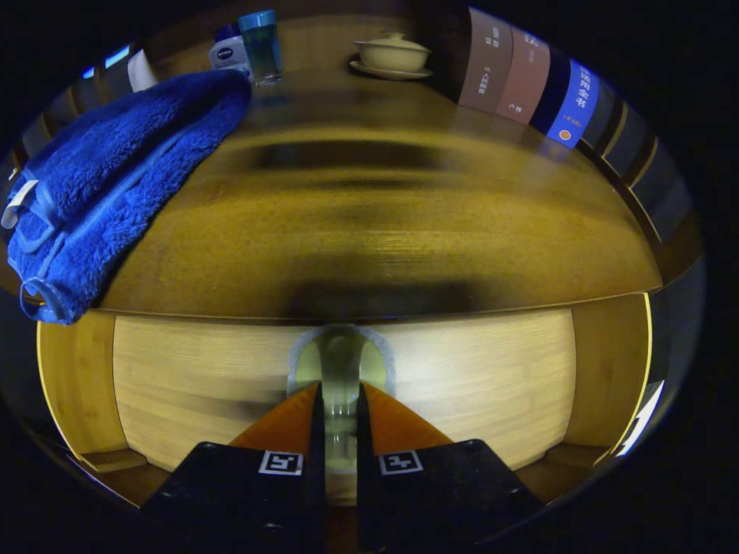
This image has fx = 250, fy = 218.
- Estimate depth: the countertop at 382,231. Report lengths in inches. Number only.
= 3.2
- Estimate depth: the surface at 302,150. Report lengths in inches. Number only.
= 4.0
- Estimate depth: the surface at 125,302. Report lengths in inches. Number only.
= 2.5
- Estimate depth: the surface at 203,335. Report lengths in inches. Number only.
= 6.7
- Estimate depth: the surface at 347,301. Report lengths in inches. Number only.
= 2.8
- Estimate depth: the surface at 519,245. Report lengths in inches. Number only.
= 3.4
